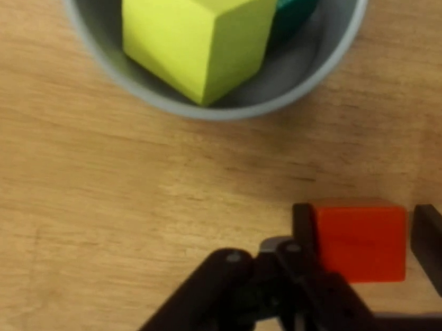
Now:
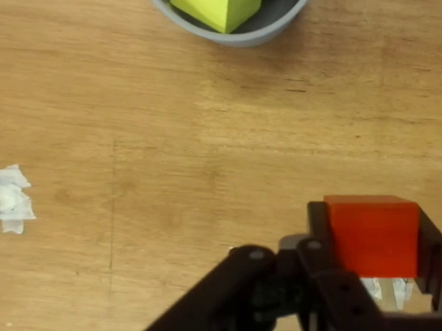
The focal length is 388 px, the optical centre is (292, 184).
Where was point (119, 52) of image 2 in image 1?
[57, 109]
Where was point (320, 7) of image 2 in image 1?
[343, 71]
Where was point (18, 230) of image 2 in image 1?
out of view
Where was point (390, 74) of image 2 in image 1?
[432, 165]
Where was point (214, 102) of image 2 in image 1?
[186, 186]
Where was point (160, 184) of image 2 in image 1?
[98, 296]
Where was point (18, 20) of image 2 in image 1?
out of view
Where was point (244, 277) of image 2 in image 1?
on the gripper
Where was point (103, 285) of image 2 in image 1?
out of view
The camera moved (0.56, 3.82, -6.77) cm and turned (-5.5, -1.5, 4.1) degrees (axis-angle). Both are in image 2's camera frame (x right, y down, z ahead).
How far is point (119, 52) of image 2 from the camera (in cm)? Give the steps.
Same point in image 1: (57, 109)
Lens distortion: small
Without the rotation = (57, 109) rotated by (5.5, 1.5, -4.1) degrees = (60, 88)
Parallax in x = 60 - 119 = -59 px
Pixels from centre = 60 - 292 = -232 px
Depth = (focal length * move right - pixels from centre * move ahead) / parallax = (388 * 0.56 - (-232) * (-6.77)) / (-59) = (217.28 - 1570.64) / (-59) = -1353.36 / (-59) = 22.9 cm
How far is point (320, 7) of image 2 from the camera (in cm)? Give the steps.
Same point in image 1: (343, 71)
Lens distortion: small
Without the rotation = (343, 71) rotated by (5.5, 1.5, -4.1) degrees = (345, 25)
Parallax in x = 345 - 320 = 25 px
Pixels from centre = 345 - 292 = 53 px
Depth = (focal length * move right - pixels from centre * move ahead) / parallax = (388 * 0.56 - 53 * (-6.77)) / 25 = (217.28 - (-358.81)) / 25 = 576.09 / 25 = 23.0 cm
